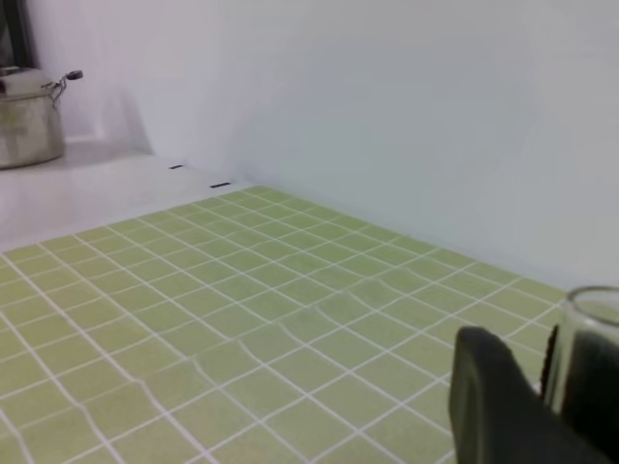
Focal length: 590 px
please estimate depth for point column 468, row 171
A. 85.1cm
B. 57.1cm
B
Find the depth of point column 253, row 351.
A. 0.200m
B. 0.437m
B
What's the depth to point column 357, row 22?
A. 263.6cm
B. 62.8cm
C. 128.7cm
B
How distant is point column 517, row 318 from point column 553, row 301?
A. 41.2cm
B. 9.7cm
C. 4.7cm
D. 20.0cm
C
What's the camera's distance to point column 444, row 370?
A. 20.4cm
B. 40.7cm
B
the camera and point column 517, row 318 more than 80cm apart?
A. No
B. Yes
A
